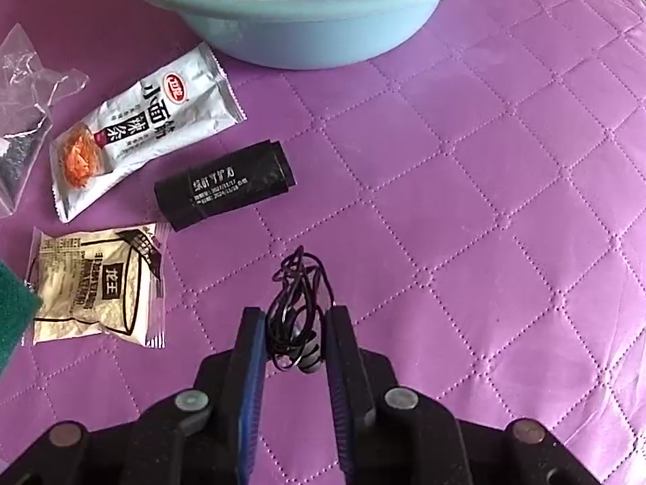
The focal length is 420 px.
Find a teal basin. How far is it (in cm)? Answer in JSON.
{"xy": [303, 33], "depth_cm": 22.4}
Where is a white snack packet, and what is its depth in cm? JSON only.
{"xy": [140, 135], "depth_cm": 25.3}
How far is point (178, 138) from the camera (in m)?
0.247
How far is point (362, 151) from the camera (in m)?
0.257
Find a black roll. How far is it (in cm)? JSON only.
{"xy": [225, 186], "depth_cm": 23.2}
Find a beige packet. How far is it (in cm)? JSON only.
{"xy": [95, 292], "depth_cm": 22.1}
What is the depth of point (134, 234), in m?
0.243
